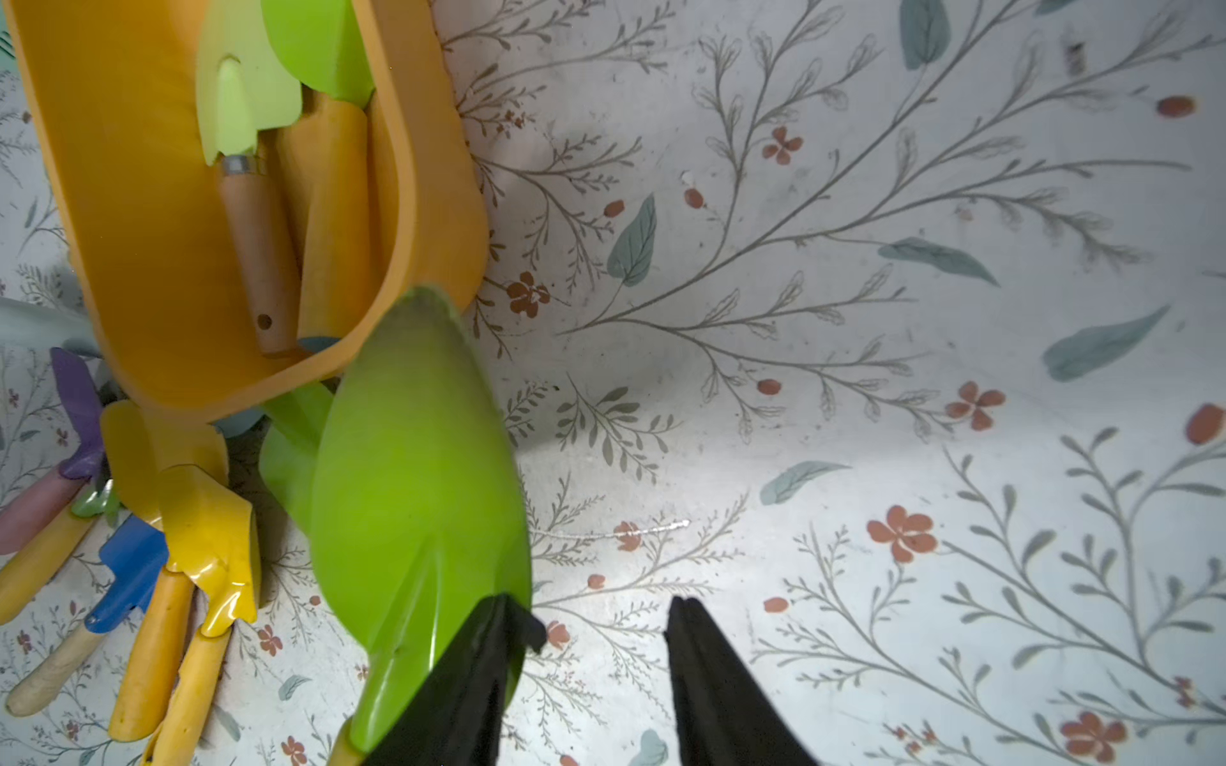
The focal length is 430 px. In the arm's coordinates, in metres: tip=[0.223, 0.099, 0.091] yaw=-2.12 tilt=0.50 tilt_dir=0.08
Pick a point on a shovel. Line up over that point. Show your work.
Shovel: pixel (134, 551)
Going straight down, the gripper lands at: (661, 494)
Offset right in the picture ~ -0.337 m
Offset up in the picture ~ -0.069 m
Picture right, in the arm's axes = (cos(yaw), sin(yaw)) = (cos(-2.12), sin(-2.12)) = (-0.522, -0.853)
Picture up, in the arm's axes = (-sin(yaw), cos(yaw)) = (0.853, -0.522)
Move = offset right * picture right + offset up * picture up = -0.337 * (-0.522, -0.853) + (-0.069) * (0.853, -0.522) = (0.117, 0.323) m
New position = tip + move = (0.223, 0.099) + (0.117, 0.323) = (0.340, 0.422) m
Length of the move = sqrt(0.117**2 + 0.323**2) = 0.344 m
Already lined up (within 0.02 m)? 0.344 >= 0.02, so no
